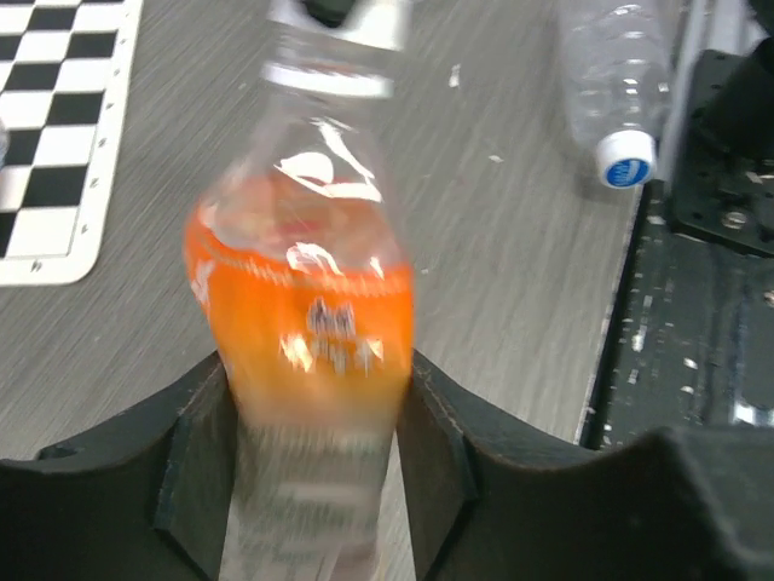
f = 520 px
<question>Suppose a robot labels objects in order along a horizontal pass, and the white bottle cap at (627, 156) gets an earlier label than the orange label at (310, 326). Did it start at the left or right?</question>
<answer>right</answer>
<question>A point one quarter of the way from the orange label at (310, 326) toward the white bottle cap at (627, 156) lies on which side of the orange label at (310, 326), left or right?</question>
<answer>right</answer>
<question>To focus on the white bottle cap at (627, 156) instead of the orange label at (310, 326), should a photographer set the lens farther or nearer?</question>
<answer>farther</answer>
